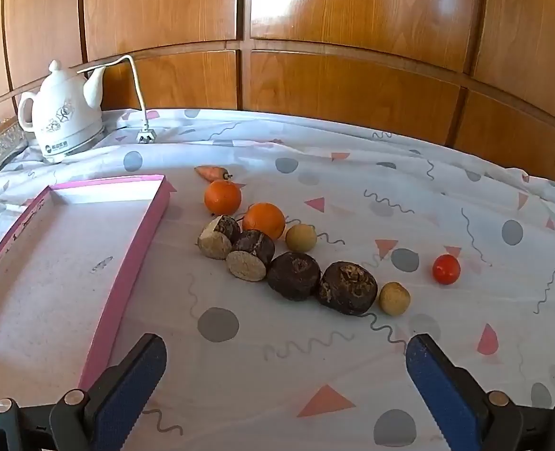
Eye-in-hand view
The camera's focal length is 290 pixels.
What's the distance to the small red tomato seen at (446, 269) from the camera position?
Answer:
24 centimetres
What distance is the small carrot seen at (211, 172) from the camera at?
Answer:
36 centimetres
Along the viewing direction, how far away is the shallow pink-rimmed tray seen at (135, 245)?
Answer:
23 centimetres
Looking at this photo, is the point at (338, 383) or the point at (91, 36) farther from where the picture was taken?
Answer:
The point at (91, 36)
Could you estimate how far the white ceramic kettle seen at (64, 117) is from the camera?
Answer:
40 centimetres
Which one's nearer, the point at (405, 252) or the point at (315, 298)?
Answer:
The point at (315, 298)
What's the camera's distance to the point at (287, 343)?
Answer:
20 centimetres
